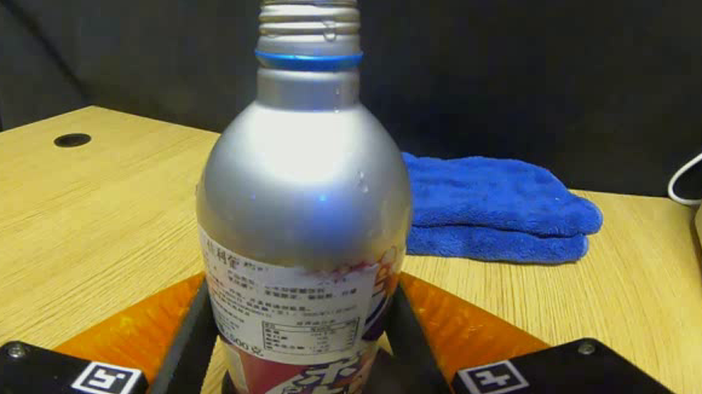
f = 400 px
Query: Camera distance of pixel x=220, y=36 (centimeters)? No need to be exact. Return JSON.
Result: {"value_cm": 36}
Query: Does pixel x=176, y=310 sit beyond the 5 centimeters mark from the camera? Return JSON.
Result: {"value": true}
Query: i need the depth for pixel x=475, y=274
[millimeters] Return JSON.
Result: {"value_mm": 249}
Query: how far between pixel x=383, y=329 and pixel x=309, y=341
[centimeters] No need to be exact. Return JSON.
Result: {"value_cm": 3}
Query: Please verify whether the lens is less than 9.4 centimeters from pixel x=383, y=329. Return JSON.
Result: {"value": false}
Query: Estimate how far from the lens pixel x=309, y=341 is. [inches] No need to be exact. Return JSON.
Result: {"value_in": 4}
